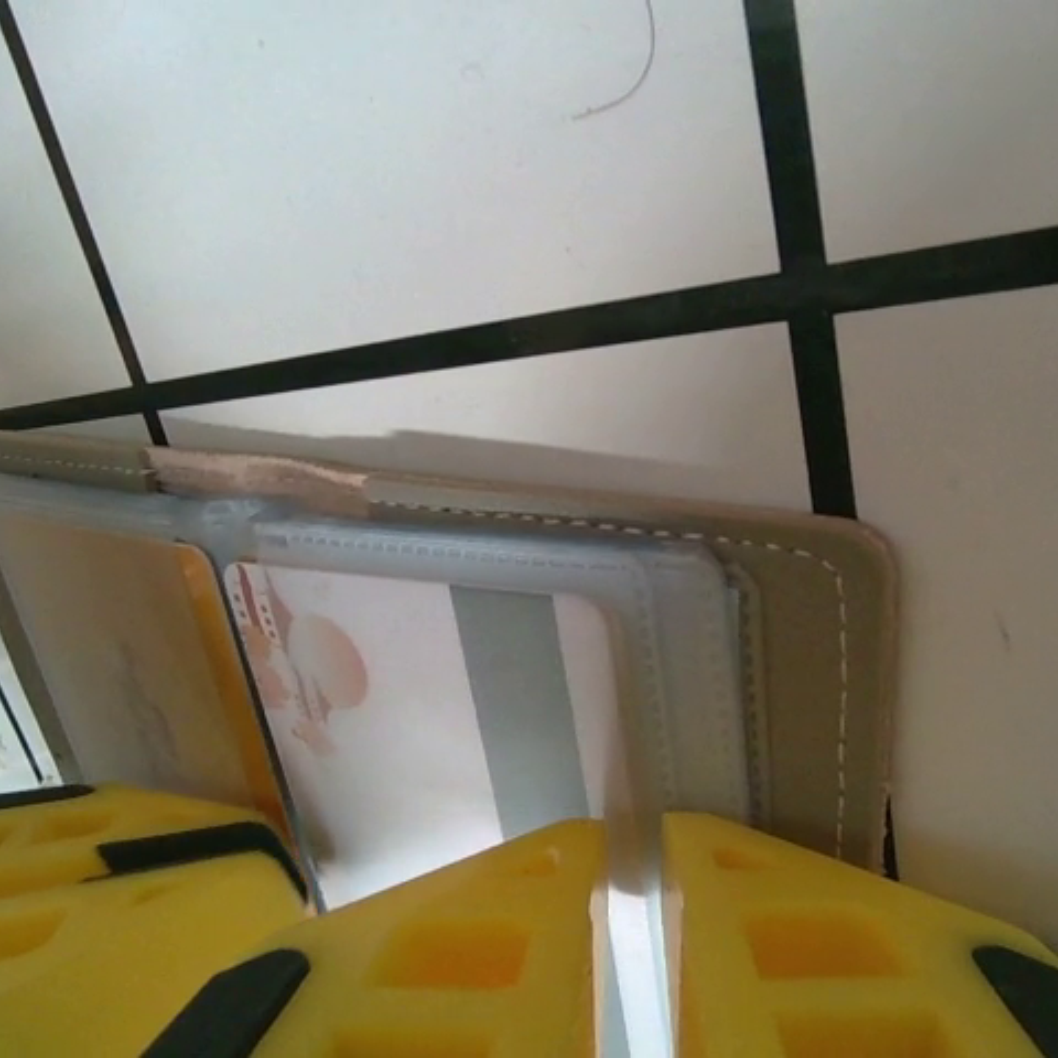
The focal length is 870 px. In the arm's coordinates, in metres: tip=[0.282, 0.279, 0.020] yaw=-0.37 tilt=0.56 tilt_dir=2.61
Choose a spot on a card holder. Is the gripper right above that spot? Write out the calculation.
Card holder: at (805, 640)
Going straight down, the gripper lands at: (638, 856)
Offset right in the image ≈ 0.015 m
Offset up in the image ≈ 0.028 m
Image right, in the arm's axes = (cos(yaw), sin(yaw)) = (cos(-0.37), sin(-0.37)) = (0.932, -0.362)
Image up, in the arm's axes = (-sin(yaw), cos(yaw)) = (0.362, 0.932)
Move = offset right × image right + offset up × image up = 0.015 × (0.932, -0.362) + 0.028 × (0.362, 0.932) = (0.024, 0.021) m
Target = tip + move = (0.282, 0.279) + (0.024, 0.021) = (0.306, 0.300) m
Length of the move = √(0.024² + 0.021²) = 0.032 m
Lined up (within 0.02 m)? 0.032 ≥ 0.02, so no
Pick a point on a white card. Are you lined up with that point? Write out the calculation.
White card: at (397, 706)
Going straight down, the gripper lands at: (638, 856)
Offset right in the image ≈ -0.033 m
Offset up in the image ≈ 0.010 m
Image right, in the arm's axes = (cos(yaw), sin(yaw)) = (cos(-0.37), sin(-0.37)) = (0.932, -0.362)
Image up, in the arm's axes = (-sin(yaw), cos(yaw)) = (0.362, 0.932)
Move = offset right × image right + offset up × image up = -0.033 × (0.932, -0.362) + 0.010 × (0.362, 0.932) = (-0.027, 0.021) m
Target = tip + move = (0.282, 0.279) + (-0.027, 0.021) = (0.255, 0.300) m
Length of the move = √((-0.027)² + 0.021²) = 0.034 m
Lined up (within 0.02 m)? 0.034 ≥ 0.02, so no
